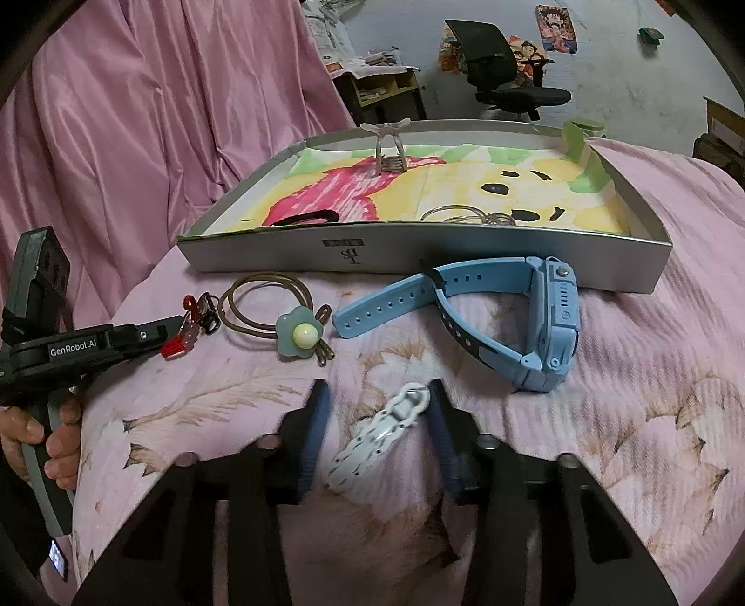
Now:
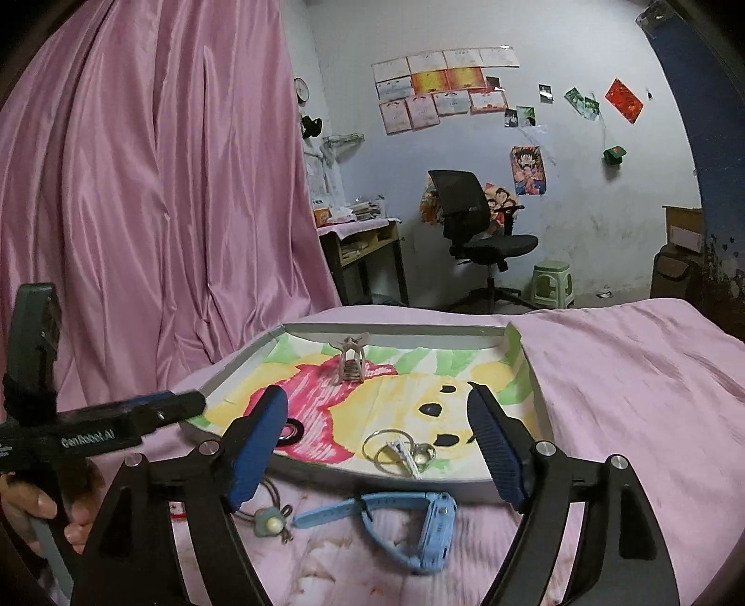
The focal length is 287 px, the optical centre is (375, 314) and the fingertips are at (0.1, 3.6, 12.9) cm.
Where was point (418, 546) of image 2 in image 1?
[533, 335]
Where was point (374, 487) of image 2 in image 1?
[449, 255]
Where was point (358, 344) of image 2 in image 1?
[397, 128]
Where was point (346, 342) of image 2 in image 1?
[381, 129]
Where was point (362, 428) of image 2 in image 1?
[415, 206]
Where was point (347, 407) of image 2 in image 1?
[391, 191]
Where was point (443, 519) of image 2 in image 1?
[566, 285]
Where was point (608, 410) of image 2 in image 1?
[689, 224]
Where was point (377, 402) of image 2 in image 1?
[428, 183]
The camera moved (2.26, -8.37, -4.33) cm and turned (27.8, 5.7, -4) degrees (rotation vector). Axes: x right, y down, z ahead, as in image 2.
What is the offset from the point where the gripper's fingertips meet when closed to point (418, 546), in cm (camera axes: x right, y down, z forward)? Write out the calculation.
Match in image 1: (533, 335)
Lens distortion: large, but it has little effect on this depth
With the camera's turn undone = (533, 335) rotated by (-27.8, -5.7, 4) degrees = (514, 500)
Shift in x = 514 - 418 = 96 px
Pixels from centre = 514 - 375 = 139 px
Depth = (focal length * move right - pixels from centre * move ahead) / shift = (287 * 2.26 - 139 * (-4.33)) / 96 = (648.62 - (-601.87)) / 96 = 1250.49 / 96 = 13.0 cm
Right of the camera: about 2.6 cm
Down from the camera: about 14.1 cm
Offset = (right, down, depth) - fingertips = (2.6, 14.1, 13.0) - (0.1, 3.6, 12.9) = (2.5, 10.5, 0.1) cm
Between the fingers? no
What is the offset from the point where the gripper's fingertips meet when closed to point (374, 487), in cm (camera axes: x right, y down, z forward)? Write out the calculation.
Match in image 1: (449, 255)
Lens distortion: too large to triangulate
Depth: about 17.5 cm
Right of the camera: about -0.1 cm
Down from the camera: about 12.1 cm
Offset = (right, down, depth) - fingertips = (-0.1, 12.1, 17.5) - (0.1, 3.6, 12.9) = (-0.2, 8.5, 4.6) cm
Between the fingers? no
